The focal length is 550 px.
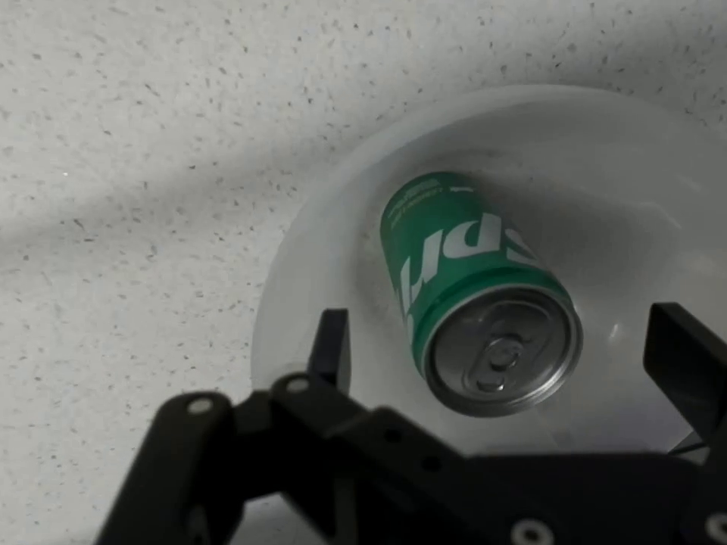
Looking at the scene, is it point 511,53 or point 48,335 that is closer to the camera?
point 511,53

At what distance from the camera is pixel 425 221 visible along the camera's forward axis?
21.3cm

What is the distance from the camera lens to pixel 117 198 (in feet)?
0.81

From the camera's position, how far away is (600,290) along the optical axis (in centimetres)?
29.8

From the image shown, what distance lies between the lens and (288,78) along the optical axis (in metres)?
0.23

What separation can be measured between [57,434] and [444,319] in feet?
0.81

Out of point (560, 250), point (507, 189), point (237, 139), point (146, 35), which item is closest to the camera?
point (146, 35)

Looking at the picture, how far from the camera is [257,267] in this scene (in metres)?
0.27

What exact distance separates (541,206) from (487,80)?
70mm

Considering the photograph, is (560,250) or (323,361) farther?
(560,250)

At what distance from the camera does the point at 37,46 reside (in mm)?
214

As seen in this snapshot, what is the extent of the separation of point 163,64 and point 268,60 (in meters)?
0.04

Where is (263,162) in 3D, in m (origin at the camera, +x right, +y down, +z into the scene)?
(-0.044, -0.049, 0.246)

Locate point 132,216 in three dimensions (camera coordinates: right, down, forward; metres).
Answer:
(-0.102, -0.025, 0.252)

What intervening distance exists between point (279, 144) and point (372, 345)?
11.7 cm

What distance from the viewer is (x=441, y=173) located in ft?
0.82

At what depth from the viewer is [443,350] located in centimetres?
17.8

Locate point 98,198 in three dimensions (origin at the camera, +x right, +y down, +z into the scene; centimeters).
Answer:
(-11.4, -3.2, 24.7)

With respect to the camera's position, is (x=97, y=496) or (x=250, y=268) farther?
(x=97, y=496)

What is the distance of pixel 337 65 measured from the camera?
0.23 meters

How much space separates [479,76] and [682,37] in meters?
0.09

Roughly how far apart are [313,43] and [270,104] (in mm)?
31

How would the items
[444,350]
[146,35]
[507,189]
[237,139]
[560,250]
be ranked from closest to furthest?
[444,350], [146,35], [237,139], [507,189], [560,250]
